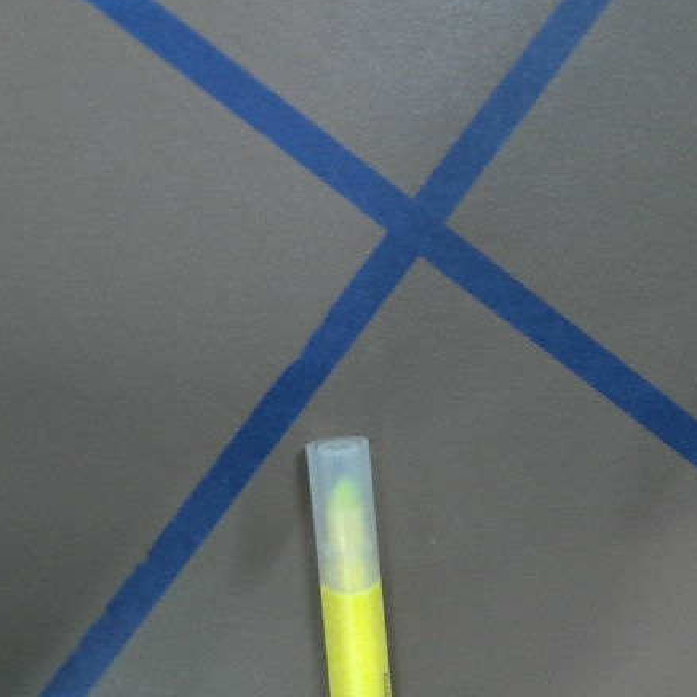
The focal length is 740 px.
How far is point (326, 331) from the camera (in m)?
0.187
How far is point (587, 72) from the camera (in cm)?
18.7
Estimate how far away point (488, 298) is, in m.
0.190
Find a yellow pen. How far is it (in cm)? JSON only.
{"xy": [341, 459], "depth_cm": 18.0}
